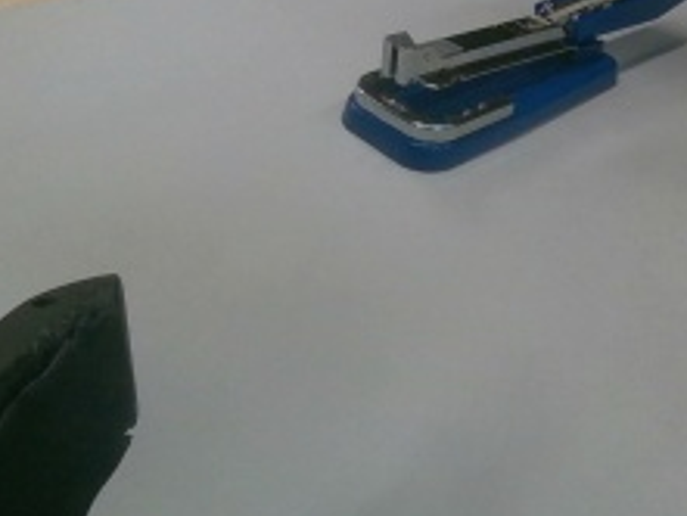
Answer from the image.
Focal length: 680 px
**Please report the distance between the lens and the stapler at <492, 88>. I need it in millimetres. No need to be exact. Spell it out.**
two hundred seventy-seven millimetres

**The point at <209, 402> and the point at <228, 82>: which of them is farther from the lens?**
the point at <228, 82>

**What depth does the camera see the point at <492, 421> at? I need it in millimetres. No need to be exact. Spell it out.**
one hundred seventy-one millimetres

**The point at <371, 511> is how far from the camera? I need it in millimetres. No need to be exact. Spell it out.**
one hundred fifty-two millimetres

**Find the distance between the point at <626, 184> and the camera. I need it in millimetres. No need to be exact. Spell it out.**
two hundred fifty-two millimetres

